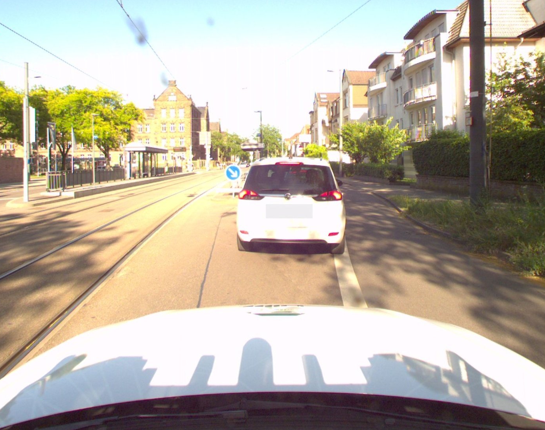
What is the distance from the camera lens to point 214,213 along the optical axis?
38.5 feet

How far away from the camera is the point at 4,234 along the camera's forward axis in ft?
29.1

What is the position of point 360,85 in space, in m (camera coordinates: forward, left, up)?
(47.91, -11.56, 16.79)

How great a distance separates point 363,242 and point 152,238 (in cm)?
416

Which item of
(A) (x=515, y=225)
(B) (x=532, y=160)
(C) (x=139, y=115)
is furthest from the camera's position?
(C) (x=139, y=115)

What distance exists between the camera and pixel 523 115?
16.0 m

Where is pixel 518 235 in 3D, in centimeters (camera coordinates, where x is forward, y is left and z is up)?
(590, -371, -27)

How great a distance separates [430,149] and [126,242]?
14259 millimetres

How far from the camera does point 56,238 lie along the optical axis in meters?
8.12

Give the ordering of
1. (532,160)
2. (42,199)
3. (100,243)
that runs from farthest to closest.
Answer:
(42,199) → (532,160) → (100,243)

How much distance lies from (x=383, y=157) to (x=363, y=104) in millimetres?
21660

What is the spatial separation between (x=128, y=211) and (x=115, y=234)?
176 inches

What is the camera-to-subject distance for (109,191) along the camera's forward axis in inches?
862

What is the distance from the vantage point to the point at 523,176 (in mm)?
11660

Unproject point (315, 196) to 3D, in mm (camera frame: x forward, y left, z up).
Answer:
(5936, -665, 299)

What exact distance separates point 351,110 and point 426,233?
42616 millimetres

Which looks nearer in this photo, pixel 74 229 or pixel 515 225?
pixel 515 225

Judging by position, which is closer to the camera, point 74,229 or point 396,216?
point 74,229

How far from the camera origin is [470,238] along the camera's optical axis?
7.08 meters

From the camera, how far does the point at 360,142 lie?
97.2 ft

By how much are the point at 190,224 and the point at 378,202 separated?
7796 mm

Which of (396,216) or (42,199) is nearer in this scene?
(396,216)

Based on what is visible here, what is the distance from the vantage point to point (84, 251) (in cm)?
694
